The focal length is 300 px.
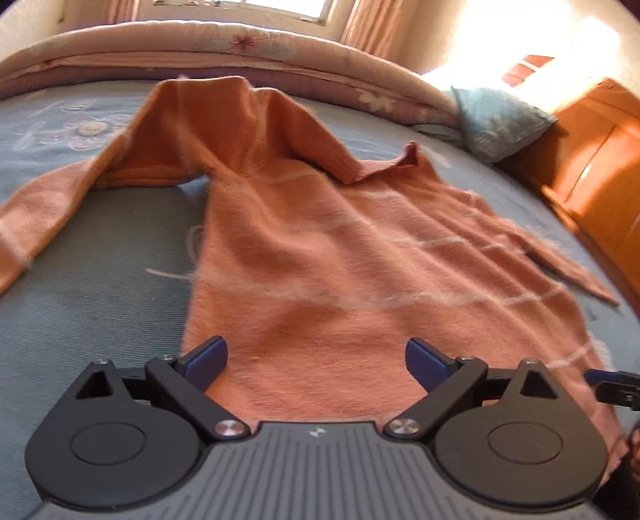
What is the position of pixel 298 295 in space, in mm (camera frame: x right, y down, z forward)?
(-12, 17, 199)

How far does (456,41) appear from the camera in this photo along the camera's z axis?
138.7 cm

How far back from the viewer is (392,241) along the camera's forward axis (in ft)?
0.946

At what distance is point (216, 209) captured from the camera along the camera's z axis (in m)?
0.218

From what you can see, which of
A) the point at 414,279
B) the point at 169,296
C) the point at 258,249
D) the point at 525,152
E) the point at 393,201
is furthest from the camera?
the point at 525,152

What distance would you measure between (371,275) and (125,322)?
18.1 cm

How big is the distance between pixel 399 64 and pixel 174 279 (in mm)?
2678

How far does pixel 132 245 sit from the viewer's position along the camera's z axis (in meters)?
0.191

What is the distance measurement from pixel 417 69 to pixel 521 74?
1130 mm

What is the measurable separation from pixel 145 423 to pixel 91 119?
1.780 feet

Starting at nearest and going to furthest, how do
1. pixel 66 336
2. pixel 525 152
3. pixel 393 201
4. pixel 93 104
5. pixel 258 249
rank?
pixel 66 336, pixel 258 249, pixel 393 201, pixel 93 104, pixel 525 152

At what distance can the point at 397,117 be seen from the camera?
0.934m

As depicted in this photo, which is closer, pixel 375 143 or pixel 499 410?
pixel 499 410

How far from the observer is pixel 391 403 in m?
0.158

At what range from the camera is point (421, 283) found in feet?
0.807

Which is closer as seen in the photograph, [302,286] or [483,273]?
[302,286]

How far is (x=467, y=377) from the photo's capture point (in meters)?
0.076

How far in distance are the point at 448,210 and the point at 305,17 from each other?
2353 millimetres

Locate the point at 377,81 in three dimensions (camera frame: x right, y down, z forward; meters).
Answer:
(0.202, -0.633, 0.843)

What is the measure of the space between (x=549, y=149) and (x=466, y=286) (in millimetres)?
1003

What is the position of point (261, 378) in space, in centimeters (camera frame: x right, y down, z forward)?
(-2.9, 5.7, 14.8)

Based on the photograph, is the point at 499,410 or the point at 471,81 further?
the point at 471,81

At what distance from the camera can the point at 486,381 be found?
7.8cm
